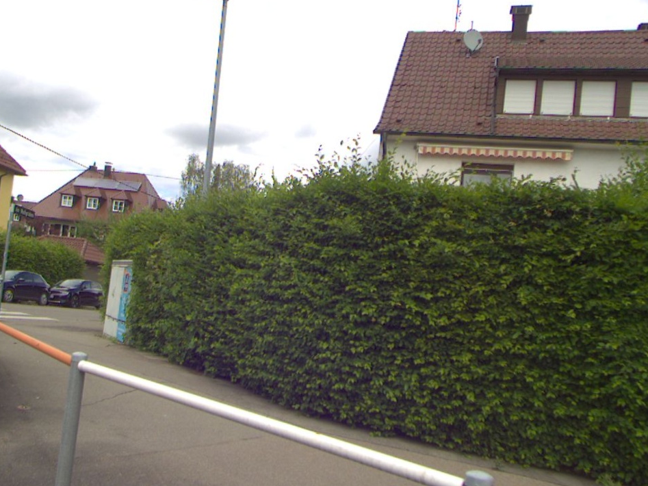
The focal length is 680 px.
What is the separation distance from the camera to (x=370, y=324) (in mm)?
6968

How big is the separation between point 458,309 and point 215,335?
356 cm

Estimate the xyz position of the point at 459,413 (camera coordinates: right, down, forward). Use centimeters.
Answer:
(129, 159, 669)

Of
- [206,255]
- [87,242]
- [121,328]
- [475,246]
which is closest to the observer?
[475,246]

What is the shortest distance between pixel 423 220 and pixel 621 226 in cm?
174

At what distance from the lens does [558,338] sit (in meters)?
6.46

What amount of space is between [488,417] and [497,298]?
42.5 inches

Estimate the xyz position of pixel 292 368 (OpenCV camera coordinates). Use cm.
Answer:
(-35, 133, 741)

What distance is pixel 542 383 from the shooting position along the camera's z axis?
21.0 ft

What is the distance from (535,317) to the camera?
21.3 ft

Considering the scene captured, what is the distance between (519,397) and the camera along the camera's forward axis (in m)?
6.51

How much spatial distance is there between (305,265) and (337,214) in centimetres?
64

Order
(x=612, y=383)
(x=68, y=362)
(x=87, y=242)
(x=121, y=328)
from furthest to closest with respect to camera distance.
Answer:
1. (x=87, y=242)
2. (x=121, y=328)
3. (x=68, y=362)
4. (x=612, y=383)

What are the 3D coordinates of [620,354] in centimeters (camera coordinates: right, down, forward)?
(252, 93, 616)

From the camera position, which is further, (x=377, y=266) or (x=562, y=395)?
(x=377, y=266)

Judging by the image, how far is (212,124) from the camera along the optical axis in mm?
11314

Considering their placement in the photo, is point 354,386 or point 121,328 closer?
point 354,386

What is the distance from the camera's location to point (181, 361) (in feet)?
32.9

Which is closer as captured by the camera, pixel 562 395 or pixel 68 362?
pixel 562 395

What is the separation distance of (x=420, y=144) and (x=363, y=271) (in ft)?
42.8

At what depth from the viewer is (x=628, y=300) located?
20.4 ft

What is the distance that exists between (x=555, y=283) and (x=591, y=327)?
49 cm

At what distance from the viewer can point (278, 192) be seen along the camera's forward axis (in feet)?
27.0
